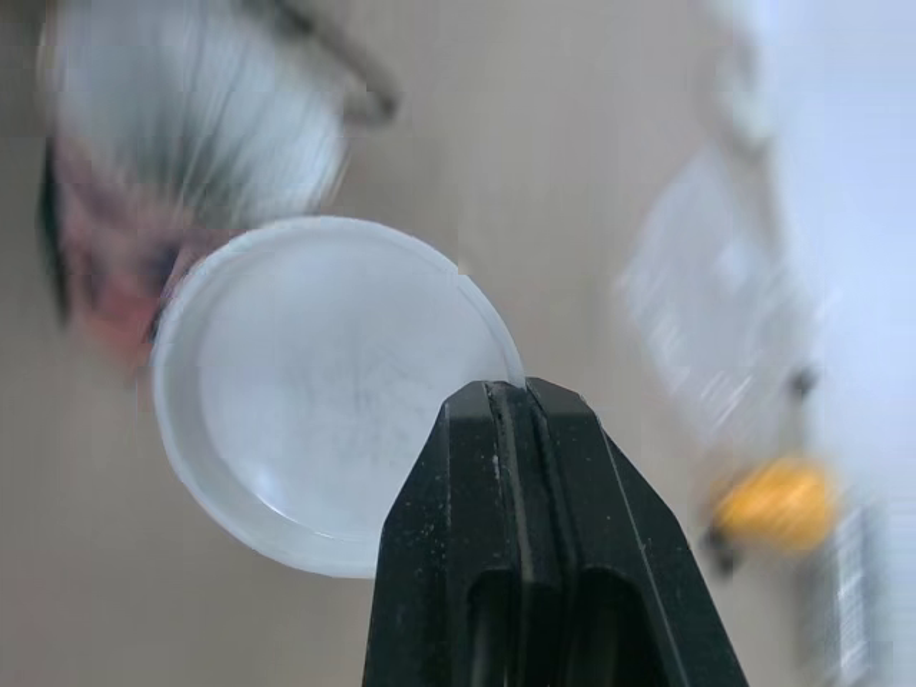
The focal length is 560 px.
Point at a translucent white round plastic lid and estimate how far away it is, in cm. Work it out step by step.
Pixel: (317, 344)
Opposite edges: (210, 515), (423, 243)
Size in pixels = sqrt((423 - 210)**2 + (515 - 243)**2) = 345 px
True size ~ 6.9 cm
Depth = focal length * true size / size in pixels = 560 * 6.9 / 345 = 11.2 cm
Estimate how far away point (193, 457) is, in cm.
11.3
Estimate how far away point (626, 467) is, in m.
0.070
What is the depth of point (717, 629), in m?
0.055
